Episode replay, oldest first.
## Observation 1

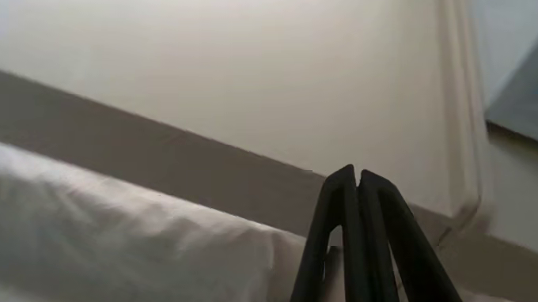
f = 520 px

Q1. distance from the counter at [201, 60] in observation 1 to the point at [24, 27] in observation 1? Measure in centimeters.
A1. 15.5

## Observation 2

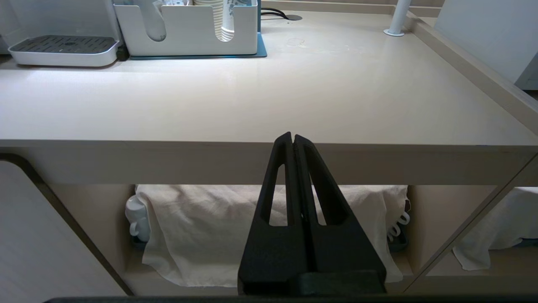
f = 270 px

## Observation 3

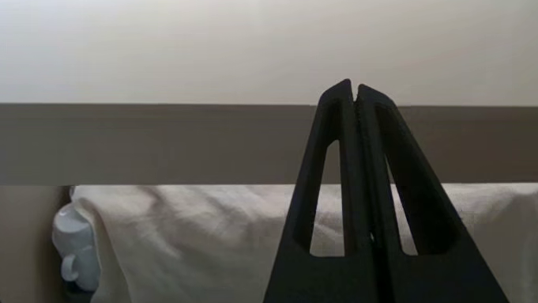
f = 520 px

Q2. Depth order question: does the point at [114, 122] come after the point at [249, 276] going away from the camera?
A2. no

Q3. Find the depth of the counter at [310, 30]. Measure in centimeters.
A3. 46.6

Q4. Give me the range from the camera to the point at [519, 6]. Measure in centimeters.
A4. 49.4

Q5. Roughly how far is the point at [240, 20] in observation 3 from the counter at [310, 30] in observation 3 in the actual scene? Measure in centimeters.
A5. 6.5

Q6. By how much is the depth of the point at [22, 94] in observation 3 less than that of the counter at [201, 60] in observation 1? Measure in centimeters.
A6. 11.5

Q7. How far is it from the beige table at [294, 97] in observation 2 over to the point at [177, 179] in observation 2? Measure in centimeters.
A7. 24.9

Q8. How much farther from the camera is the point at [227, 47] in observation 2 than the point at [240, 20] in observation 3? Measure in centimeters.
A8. 12.0

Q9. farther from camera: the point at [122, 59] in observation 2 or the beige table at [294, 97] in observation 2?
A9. point at [122, 59] in observation 2

